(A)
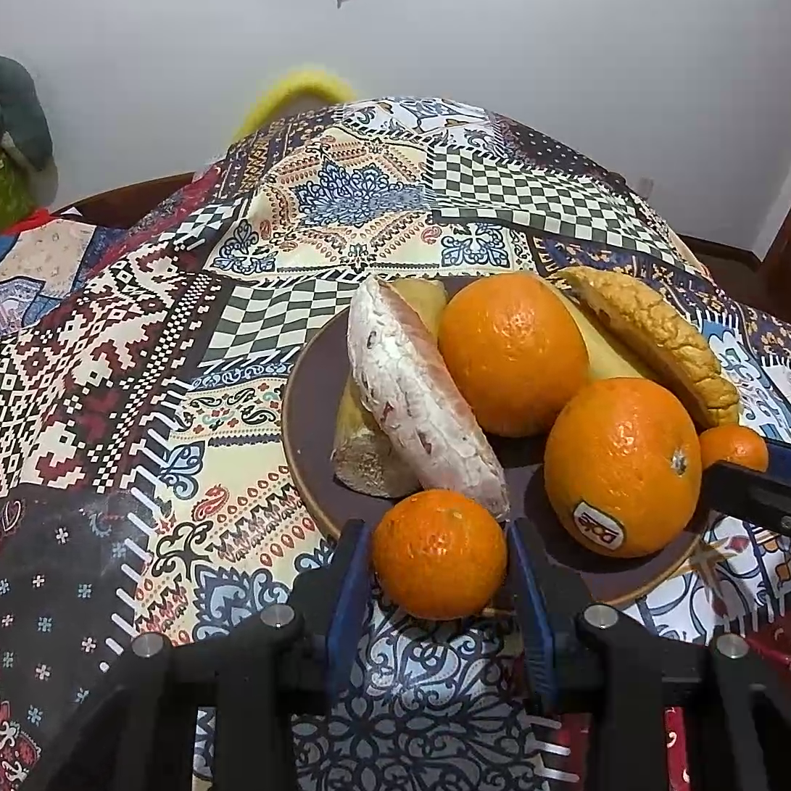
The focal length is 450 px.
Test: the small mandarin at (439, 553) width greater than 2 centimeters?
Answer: yes
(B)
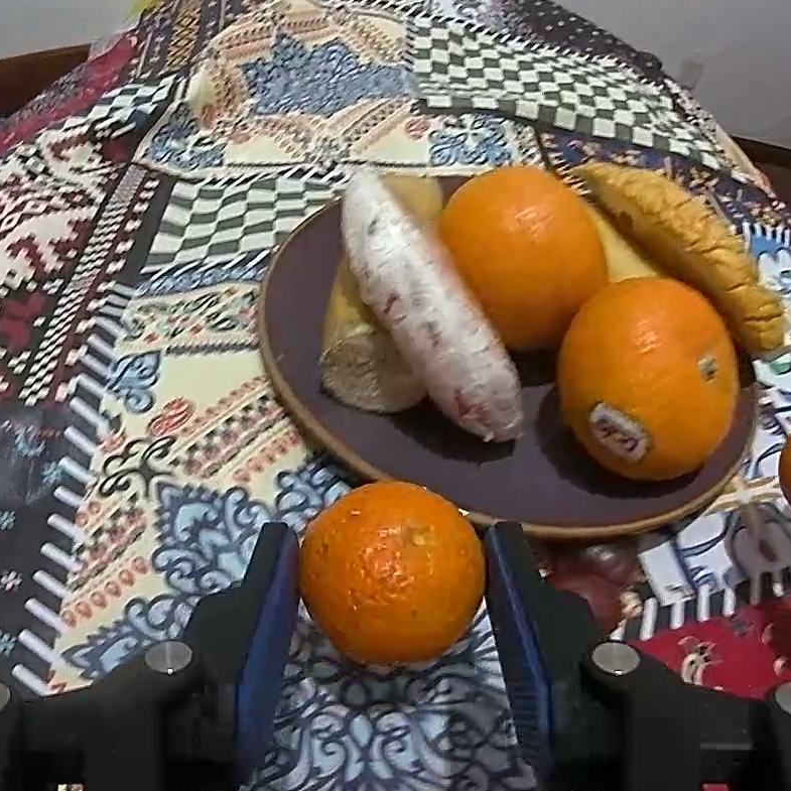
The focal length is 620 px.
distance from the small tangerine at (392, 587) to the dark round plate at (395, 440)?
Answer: The segment joining the small tangerine at (392, 587) and the dark round plate at (395, 440) has a length of 9 centimeters.
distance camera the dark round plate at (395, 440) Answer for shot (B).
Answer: In camera coordinates, the dark round plate at (395, 440) has a depth of 19 centimeters.
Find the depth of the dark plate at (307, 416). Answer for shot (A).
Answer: The distance between the lens and the dark plate at (307, 416) is 17 centimeters.
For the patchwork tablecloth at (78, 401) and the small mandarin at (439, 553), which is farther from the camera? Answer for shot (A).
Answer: Of the pair the patchwork tablecloth at (78, 401) and the small mandarin at (439, 553), the one farther out is the patchwork tablecloth.
